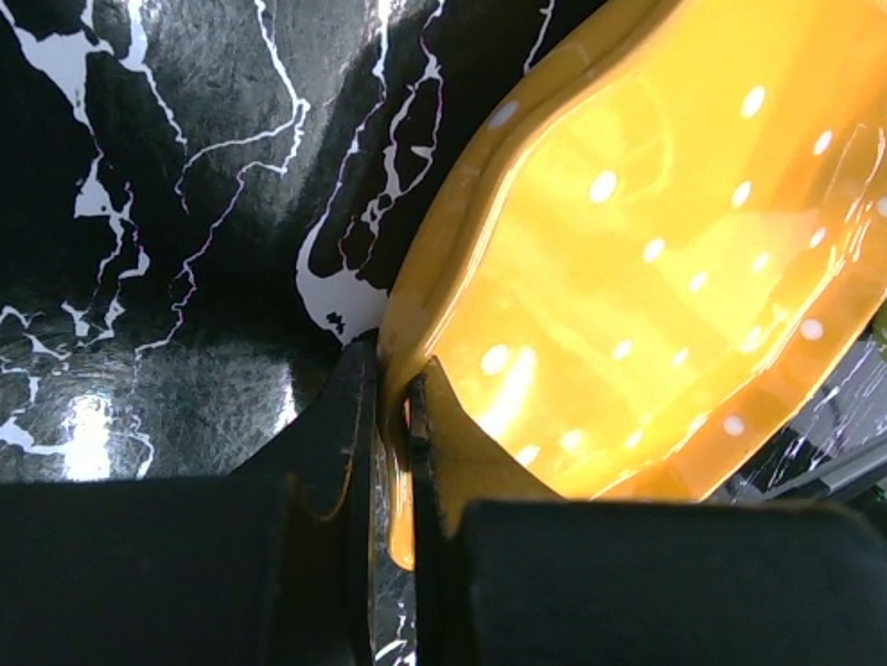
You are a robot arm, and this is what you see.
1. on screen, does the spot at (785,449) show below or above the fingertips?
The spot at (785,449) appears below the fingertips in the frame.
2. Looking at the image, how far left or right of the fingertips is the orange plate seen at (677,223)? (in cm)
I'd say 7 centimeters right.
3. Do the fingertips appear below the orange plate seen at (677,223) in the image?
Yes.
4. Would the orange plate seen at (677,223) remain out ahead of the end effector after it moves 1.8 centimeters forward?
Yes.
